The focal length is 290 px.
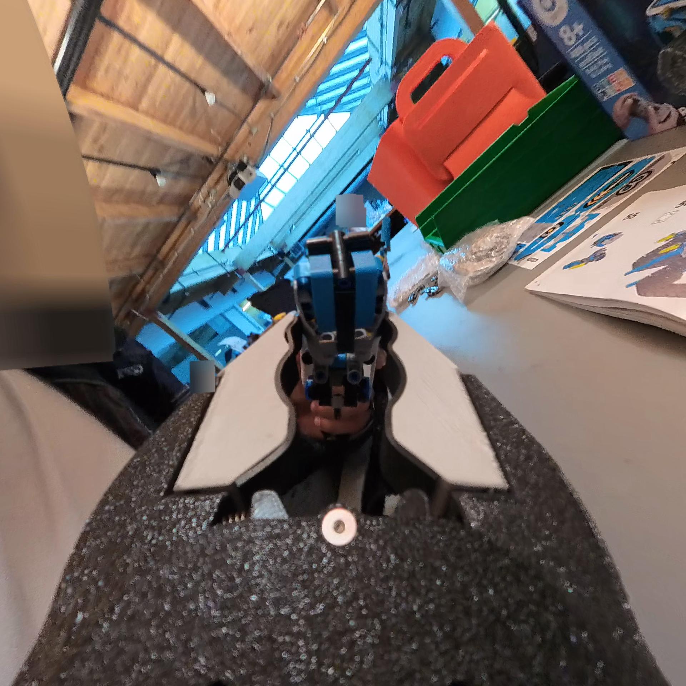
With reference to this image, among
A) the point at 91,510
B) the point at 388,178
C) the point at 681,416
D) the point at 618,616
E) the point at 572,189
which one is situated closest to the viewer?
the point at 618,616

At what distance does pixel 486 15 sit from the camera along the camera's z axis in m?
4.59

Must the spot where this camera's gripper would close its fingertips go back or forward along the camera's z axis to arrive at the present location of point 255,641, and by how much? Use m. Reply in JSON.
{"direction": "back", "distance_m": 0.113}

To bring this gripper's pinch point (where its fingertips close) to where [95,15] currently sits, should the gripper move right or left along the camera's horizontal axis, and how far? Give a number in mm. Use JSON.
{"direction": "left", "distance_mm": 1584}

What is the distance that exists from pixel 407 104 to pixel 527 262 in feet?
1.56

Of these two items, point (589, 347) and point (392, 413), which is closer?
point (392, 413)

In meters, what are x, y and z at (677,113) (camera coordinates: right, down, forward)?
(0.357, -0.244, 0.307)

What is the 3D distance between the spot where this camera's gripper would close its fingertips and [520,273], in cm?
29.0

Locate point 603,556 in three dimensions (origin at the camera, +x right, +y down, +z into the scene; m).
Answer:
(0.046, 0.038, 0.051)

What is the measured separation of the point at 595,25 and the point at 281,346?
47.3cm

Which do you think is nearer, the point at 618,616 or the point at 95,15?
the point at 618,616

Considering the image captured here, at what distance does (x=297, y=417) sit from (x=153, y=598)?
0.833 ft

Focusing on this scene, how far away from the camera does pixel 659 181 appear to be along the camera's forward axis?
0.27 meters

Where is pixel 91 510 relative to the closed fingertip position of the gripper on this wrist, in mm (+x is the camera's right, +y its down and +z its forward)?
(-199, 148, 76)

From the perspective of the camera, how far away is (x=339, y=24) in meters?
4.02

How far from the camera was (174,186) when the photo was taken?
4579 millimetres

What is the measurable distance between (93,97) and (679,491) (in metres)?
4.12

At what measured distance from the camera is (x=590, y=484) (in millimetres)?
141

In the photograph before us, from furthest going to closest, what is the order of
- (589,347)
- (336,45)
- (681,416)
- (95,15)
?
(336,45)
(95,15)
(589,347)
(681,416)

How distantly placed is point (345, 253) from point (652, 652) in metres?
0.17

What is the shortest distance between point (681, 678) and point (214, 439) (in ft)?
0.52

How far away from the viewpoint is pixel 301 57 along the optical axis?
13.597ft

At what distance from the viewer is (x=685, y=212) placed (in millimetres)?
203

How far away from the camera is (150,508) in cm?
5.8

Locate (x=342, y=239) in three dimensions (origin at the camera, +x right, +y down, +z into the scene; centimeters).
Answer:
(0.0, -4.0, 11.2)

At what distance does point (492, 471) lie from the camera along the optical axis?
65 millimetres

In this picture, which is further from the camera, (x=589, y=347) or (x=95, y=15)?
(x=95, y=15)
